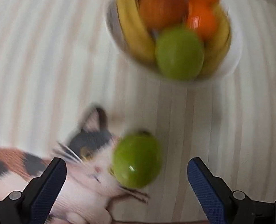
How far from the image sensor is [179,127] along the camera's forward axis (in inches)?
8.88

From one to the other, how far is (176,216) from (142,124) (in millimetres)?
140

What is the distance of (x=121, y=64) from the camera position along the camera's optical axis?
0.752 ft

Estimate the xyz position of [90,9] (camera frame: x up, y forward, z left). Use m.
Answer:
(0.165, 0.238, 0.074)

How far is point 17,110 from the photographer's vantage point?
0.684 ft

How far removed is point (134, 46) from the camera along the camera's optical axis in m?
0.197

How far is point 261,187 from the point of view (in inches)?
8.84

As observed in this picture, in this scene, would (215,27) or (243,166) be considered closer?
(215,27)

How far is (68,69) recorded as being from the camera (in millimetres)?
222

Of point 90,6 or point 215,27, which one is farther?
point 90,6

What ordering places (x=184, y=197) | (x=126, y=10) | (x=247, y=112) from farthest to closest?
(x=247, y=112) > (x=184, y=197) > (x=126, y=10)

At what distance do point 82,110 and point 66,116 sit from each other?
0.023 meters

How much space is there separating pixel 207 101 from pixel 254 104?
94 mm

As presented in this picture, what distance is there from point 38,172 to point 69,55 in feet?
0.556

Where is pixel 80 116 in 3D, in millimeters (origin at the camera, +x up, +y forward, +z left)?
(-5, 216, 73)

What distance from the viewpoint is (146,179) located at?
16.9 cm

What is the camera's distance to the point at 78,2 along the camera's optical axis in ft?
0.782
